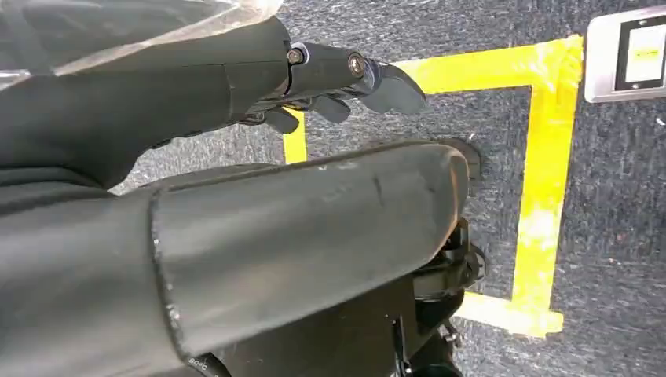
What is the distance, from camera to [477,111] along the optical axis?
0.58m

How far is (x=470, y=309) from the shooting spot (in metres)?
0.67

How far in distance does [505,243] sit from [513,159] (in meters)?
0.16

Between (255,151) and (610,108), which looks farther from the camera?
(255,151)

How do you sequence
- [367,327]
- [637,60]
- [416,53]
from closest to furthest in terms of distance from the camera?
[367,327] < [637,60] < [416,53]

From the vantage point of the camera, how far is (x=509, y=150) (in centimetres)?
56.9

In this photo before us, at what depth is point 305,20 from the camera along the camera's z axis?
0.69 meters

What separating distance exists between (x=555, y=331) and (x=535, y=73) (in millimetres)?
459

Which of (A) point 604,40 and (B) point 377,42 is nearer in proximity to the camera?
(A) point 604,40

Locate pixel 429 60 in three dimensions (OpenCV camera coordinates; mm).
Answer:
(162, -231, 597)

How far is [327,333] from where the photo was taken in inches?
7.00

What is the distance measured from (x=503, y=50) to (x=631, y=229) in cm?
34.4

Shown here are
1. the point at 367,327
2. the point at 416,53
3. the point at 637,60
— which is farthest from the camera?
the point at 416,53

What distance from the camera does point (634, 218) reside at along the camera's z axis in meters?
0.51

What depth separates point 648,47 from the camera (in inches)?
18.09

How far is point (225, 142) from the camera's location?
2.839ft

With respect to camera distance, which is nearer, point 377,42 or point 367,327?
point 367,327

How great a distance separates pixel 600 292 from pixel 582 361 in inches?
5.70

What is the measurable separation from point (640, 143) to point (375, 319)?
1.742 feet

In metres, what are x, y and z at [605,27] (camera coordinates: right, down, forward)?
(0.380, -0.232, 0.475)

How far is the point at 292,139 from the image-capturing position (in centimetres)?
76.8

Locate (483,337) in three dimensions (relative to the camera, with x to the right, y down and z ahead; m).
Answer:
(0.292, 0.297, 0.675)

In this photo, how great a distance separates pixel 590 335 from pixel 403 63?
0.59 m
